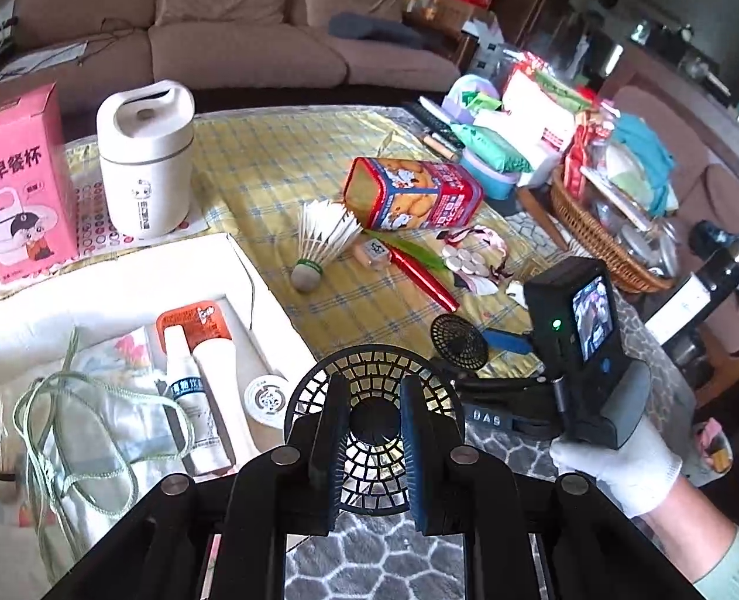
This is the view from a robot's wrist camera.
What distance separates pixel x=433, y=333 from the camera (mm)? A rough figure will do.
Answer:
342 mm
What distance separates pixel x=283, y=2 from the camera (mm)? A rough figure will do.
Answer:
1066 mm
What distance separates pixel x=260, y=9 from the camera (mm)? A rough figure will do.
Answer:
1016 mm
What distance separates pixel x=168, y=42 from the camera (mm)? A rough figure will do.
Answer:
740 mm
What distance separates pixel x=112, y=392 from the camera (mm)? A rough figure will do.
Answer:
195 mm
